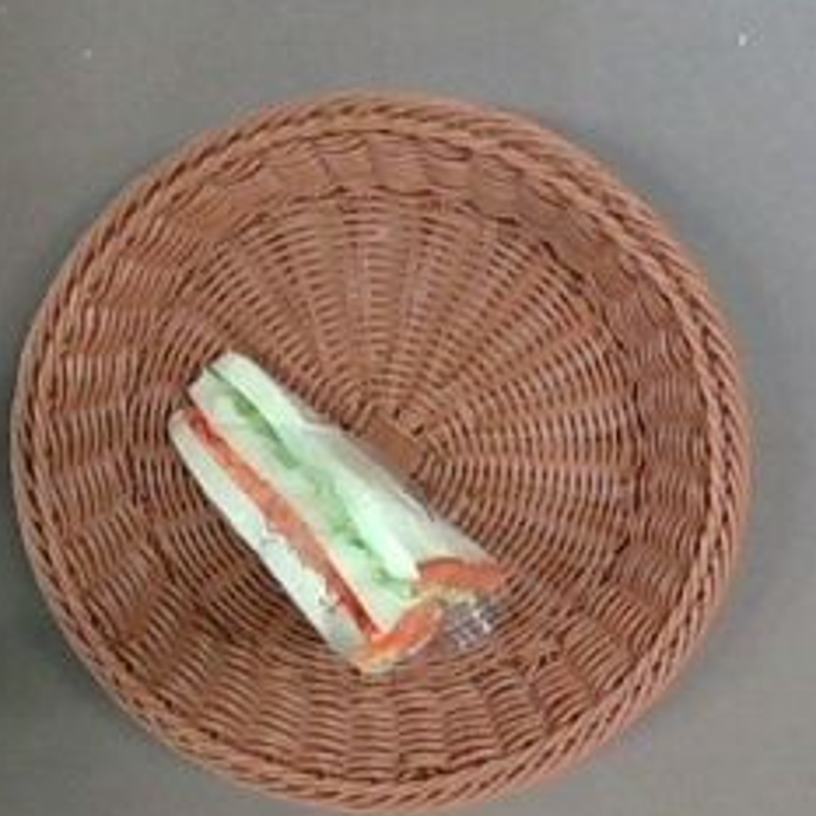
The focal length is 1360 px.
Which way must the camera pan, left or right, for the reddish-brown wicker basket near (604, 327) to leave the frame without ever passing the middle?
Left.

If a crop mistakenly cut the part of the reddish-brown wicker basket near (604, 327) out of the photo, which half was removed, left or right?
Right.

